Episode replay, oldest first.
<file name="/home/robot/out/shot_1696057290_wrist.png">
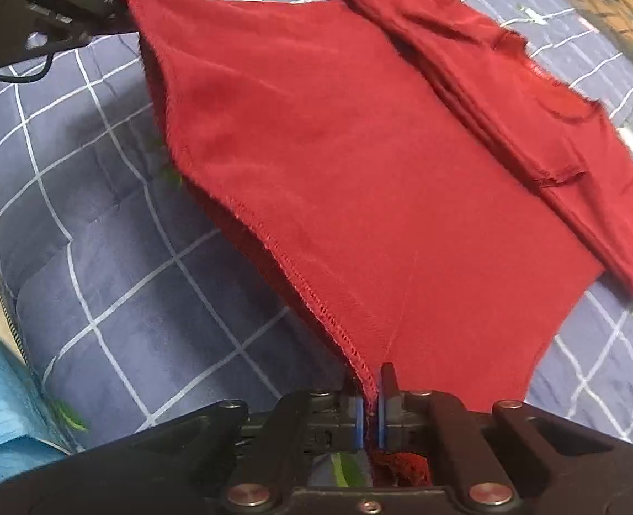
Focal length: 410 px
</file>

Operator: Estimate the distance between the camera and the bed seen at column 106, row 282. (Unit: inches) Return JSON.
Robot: {"result_in": 9}
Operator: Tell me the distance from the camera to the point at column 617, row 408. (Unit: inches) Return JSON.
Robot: {"result_in": 10}
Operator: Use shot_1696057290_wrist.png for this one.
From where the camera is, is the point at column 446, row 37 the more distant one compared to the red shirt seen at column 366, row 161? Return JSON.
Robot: {"result": true}
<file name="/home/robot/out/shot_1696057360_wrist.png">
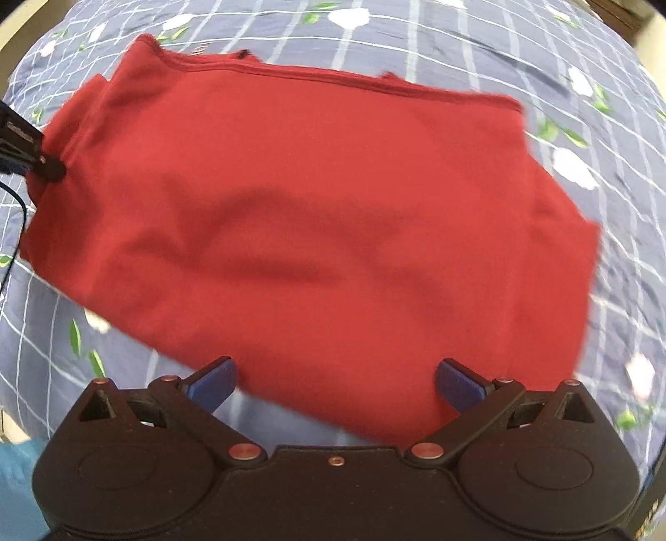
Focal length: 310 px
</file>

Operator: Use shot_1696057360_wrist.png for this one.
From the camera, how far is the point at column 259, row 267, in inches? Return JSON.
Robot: {"result_in": 7}
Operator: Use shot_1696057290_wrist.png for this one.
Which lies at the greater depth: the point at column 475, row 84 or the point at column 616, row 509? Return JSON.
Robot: {"result": "point at column 475, row 84"}
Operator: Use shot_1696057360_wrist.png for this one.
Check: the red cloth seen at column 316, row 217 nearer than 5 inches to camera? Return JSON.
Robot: {"result": false}
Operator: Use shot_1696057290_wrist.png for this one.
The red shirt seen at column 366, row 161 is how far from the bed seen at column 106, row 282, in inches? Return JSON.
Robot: {"result_in": 8}
